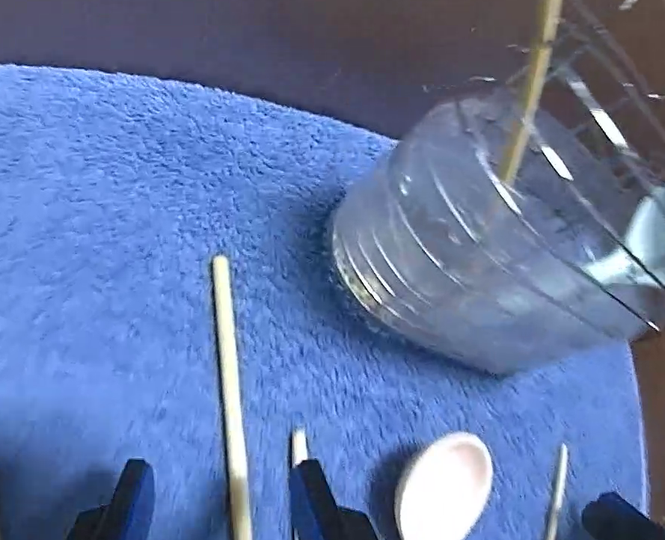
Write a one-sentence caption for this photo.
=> Slender sticks, a pale spoon-like utensil and a ridged clear container rest on a fluffy blue cloth.
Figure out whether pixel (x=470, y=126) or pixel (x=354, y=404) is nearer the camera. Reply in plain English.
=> Pixel (x=470, y=126), I think.
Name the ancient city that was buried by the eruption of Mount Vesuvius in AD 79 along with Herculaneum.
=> Pompeii
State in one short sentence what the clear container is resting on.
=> The clear container is resting on a fluffy blue cloth.
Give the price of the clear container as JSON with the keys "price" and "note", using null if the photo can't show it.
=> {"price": null, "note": "The photo doesn't show what the container cost."}
